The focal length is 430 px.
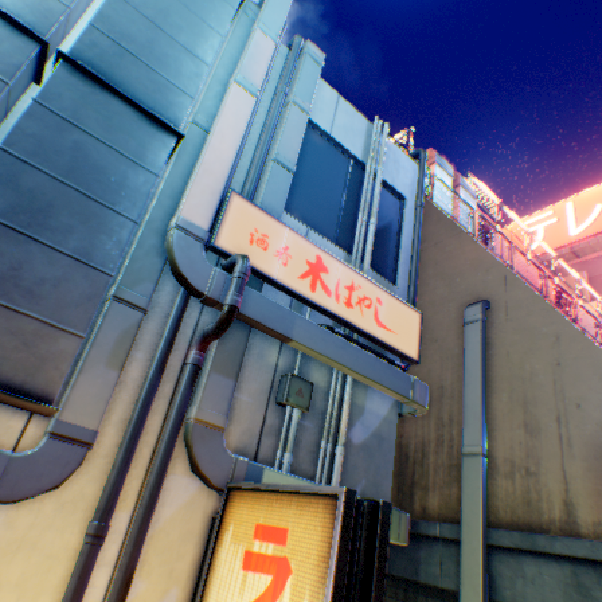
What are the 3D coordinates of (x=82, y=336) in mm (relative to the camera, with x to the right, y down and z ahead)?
(-1470, 242, 2817)

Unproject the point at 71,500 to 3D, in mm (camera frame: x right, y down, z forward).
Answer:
(-1603, 1394, 2878)

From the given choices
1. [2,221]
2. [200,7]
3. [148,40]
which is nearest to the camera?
[2,221]

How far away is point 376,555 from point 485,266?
6181 millimetres

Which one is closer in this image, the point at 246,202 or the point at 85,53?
the point at 85,53

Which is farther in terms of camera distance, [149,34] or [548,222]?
[548,222]

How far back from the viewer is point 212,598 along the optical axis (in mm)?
2808

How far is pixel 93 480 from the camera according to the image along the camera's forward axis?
2995mm

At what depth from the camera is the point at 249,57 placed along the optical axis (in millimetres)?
4851

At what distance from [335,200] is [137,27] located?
2887 mm

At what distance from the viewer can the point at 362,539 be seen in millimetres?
2328

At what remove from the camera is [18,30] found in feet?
10.5

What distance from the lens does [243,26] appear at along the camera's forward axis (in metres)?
5.33

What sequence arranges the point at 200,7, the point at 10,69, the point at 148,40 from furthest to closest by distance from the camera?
the point at 200,7, the point at 148,40, the point at 10,69

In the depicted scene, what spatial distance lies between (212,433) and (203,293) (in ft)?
3.79

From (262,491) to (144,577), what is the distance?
112 centimetres

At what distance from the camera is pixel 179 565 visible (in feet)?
10.4

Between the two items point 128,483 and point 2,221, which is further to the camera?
point 128,483

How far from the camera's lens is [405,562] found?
6080mm

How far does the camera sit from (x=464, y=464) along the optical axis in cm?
585

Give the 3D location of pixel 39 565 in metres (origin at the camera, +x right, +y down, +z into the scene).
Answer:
(-1.70, 1.72, 2.66)

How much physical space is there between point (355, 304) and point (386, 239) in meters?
1.74

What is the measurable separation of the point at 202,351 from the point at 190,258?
0.79 metres
